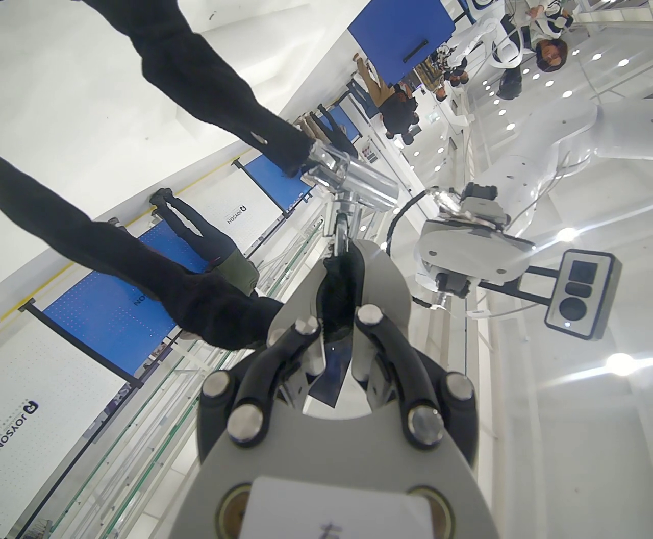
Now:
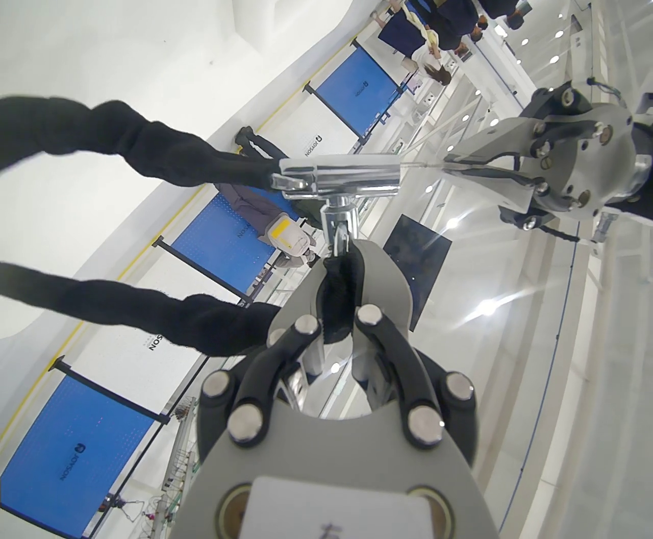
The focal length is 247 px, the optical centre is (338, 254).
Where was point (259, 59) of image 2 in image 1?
[193, 141]
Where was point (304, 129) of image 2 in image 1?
[228, 199]
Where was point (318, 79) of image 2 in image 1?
[247, 157]
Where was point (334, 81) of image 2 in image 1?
[262, 162]
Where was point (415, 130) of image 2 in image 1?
hidden
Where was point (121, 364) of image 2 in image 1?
out of view
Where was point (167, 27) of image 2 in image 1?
[109, 106]
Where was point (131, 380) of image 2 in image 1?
out of view
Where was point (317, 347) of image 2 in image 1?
on the gripper
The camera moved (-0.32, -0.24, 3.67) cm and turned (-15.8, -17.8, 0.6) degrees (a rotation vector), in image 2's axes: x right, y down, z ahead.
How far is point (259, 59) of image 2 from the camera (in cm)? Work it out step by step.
Same point in image 1: (193, 141)
Lens distortion: too large to triangulate
Estimated depth ≈ 44.9 cm
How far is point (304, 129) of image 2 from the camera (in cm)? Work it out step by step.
Same point in image 1: (228, 199)
Lens distortion: small
Corrected for the turn = (228, 199) rotated by (15.8, 17.8, -0.6) degrees = (304, 130)
Parallax in y = 130 - 129 = 1 px, too small to triangulate
Estimated depth ≈ 338.7 cm
